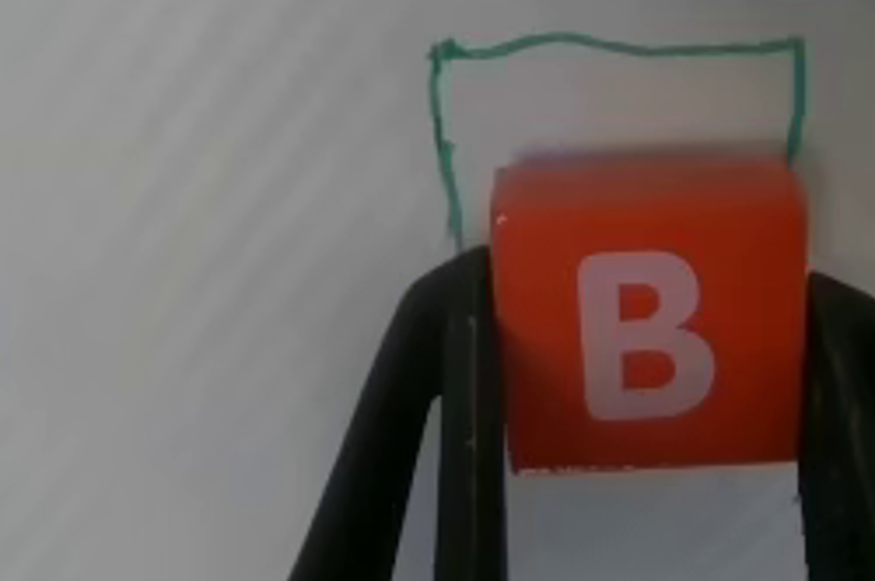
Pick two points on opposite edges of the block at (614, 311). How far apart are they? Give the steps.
Physical size ≈ 3.0 cm
Opposite edges: (497, 316), (802, 304)
Size in pixels = √((802 − 497)² + (316 − 304)²) = 305 px
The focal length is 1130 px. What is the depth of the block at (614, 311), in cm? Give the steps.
Depth = focal length × physical size ÷ size in pixels = 1130 × 3.0 ÷ 305 = 11.1 cm
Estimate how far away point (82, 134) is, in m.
0.123
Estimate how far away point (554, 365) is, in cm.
11.2
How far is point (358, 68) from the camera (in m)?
0.120
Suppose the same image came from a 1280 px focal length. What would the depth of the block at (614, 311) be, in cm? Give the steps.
Depth = focal length × physical size ÷ size in pixels = 1280 × 3.0 ÷ 305 = 12.6 cm
